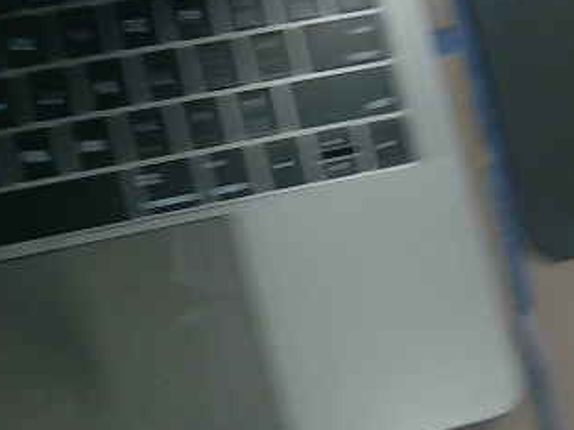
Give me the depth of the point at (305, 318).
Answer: roughly 292 millimeters
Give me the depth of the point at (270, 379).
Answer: roughly 287 millimeters
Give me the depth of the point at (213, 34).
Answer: roughly 295 millimeters
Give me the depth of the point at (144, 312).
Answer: roughly 282 millimeters
